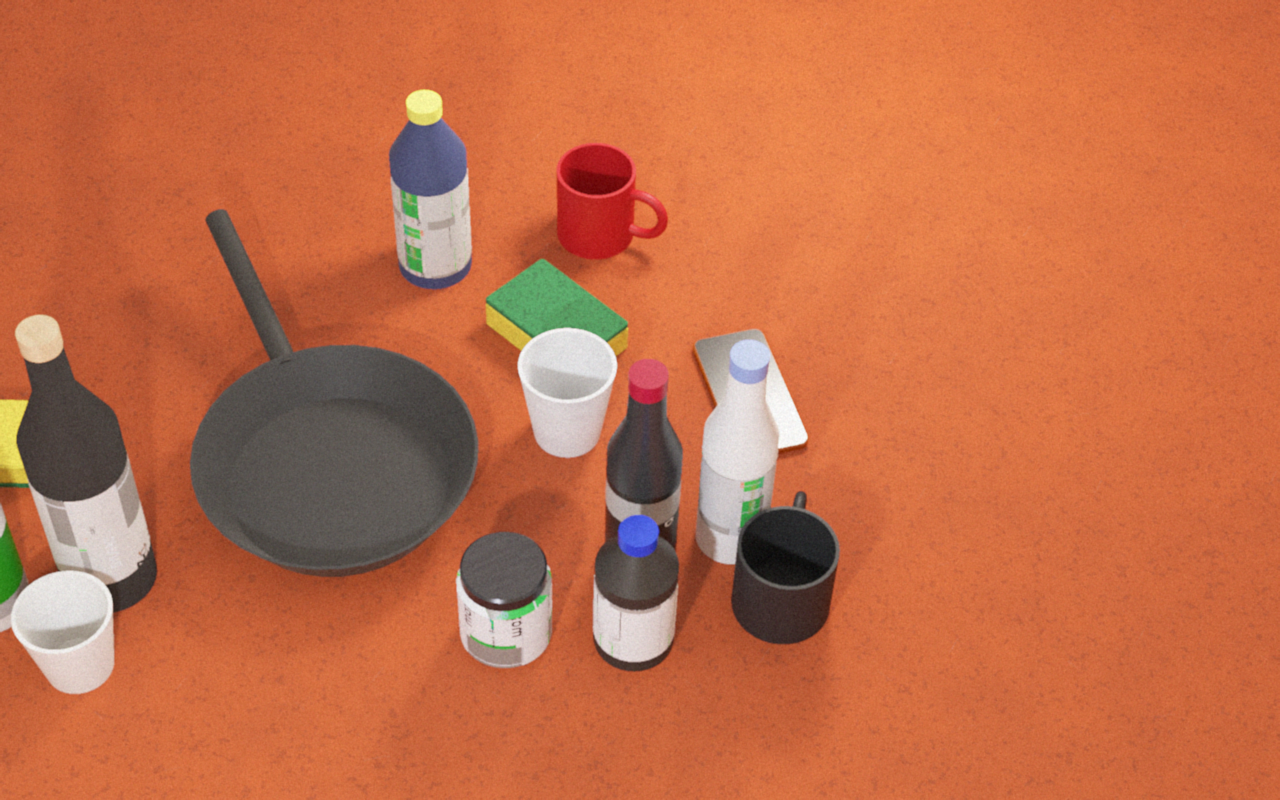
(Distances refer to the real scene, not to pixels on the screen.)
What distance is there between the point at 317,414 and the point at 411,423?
0.083 m

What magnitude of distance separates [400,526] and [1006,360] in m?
0.571

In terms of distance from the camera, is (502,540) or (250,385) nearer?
(502,540)

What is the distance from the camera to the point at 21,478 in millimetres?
1707

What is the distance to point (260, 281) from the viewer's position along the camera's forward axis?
73.96 inches

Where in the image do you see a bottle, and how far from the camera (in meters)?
(81, 472), 1.502 meters

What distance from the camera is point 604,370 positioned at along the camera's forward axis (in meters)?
1.735

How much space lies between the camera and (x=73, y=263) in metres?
1.887

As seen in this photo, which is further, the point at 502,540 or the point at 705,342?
the point at 705,342

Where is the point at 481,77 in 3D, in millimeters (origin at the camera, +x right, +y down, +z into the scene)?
(-162, -329, 2069)

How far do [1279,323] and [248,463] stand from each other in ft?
3.114

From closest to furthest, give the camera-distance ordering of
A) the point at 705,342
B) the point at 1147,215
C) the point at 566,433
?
the point at 566,433
the point at 705,342
the point at 1147,215

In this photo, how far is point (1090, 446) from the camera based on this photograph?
1.780 meters

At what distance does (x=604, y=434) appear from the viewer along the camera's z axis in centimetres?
177.3

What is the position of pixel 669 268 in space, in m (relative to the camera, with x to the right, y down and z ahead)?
(0.028, -0.124, 1.904)

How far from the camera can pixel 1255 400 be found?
182.0cm

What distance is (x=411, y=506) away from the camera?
67.41 inches

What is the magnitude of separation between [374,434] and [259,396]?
4.12 inches
